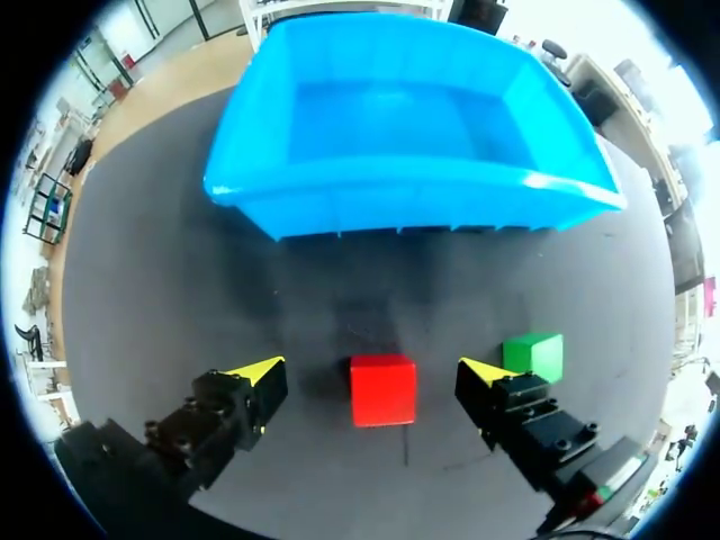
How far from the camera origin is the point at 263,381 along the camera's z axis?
0.286 feet

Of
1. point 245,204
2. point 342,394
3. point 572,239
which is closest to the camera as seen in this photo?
point 245,204

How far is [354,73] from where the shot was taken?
0.484 ft

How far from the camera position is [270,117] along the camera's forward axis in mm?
103

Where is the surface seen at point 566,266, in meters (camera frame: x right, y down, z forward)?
(0.159, -0.007, 0.144)

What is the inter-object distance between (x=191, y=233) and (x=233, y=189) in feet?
0.349

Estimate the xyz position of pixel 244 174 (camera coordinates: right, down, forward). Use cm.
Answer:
(-4.0, -3.2, 6.2)

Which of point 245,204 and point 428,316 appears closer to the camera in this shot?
point 245,204

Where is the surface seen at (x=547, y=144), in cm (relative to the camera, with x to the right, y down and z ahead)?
(14.9, -11.0, 13.5)

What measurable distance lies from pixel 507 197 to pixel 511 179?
0.084 ft

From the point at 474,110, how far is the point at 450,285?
0.162m

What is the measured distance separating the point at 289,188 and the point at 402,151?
0.352 ft

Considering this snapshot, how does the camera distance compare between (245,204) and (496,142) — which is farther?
(496,142)

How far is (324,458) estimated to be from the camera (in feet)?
0.360

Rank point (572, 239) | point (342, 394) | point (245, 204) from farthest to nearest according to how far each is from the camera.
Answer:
point (572, 239) → point (342, 394) → point (245, 204)

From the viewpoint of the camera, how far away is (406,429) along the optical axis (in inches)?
4.61

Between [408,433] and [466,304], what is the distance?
0.281 feet

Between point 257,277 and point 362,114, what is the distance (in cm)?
13.8

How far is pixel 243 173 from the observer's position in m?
0.062

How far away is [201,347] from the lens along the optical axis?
0.117m

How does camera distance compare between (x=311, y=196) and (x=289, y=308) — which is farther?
(x=289, y=308)

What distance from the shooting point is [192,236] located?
130 millimetres

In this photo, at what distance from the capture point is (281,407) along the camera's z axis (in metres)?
0.117
